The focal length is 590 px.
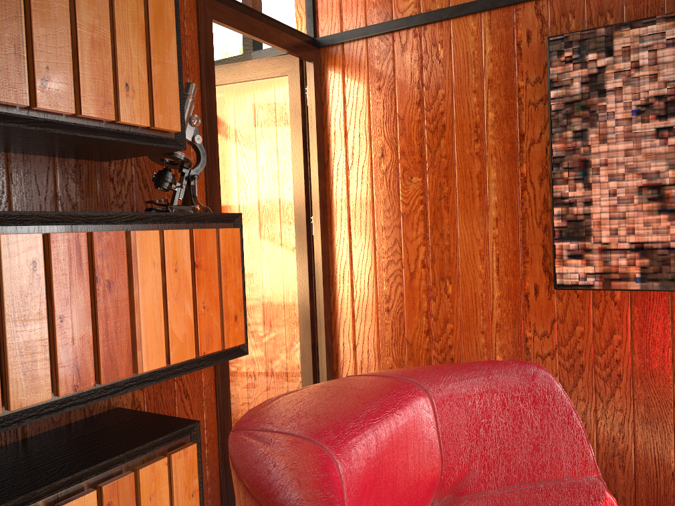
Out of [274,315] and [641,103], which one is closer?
[641,103]

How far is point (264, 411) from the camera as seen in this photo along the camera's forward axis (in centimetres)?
65

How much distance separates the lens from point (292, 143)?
2.56 meters

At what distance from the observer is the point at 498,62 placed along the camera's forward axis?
217cm

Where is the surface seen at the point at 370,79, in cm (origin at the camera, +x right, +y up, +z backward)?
(14, 71, -243)

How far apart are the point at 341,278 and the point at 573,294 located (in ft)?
3.07

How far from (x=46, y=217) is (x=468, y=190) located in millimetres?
1548

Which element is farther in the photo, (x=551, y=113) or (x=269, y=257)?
(x=269, y=257)

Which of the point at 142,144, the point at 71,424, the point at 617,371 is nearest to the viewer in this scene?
the point at 142,144

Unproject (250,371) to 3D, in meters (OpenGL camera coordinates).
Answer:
(-0.40, -0.54, -2.70)

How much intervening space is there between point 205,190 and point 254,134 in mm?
777

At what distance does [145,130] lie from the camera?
1.34 metres

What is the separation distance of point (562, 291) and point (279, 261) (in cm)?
118

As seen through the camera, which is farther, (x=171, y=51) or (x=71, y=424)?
(x=71, y=424)

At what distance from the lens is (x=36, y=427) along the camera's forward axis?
4.64 feet

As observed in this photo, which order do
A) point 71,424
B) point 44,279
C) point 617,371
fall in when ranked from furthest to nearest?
point 617,371 → point 71,424 → point 44,279

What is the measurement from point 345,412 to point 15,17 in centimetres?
93

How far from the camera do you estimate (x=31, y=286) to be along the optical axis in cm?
107

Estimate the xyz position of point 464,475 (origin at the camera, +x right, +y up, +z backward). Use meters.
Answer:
(0.16, -0.28, -0.75)

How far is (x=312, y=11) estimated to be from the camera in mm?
2534

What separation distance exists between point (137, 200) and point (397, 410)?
124 centimetres

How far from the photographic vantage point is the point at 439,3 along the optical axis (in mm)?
2270

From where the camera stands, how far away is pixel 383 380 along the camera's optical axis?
74 centimetres
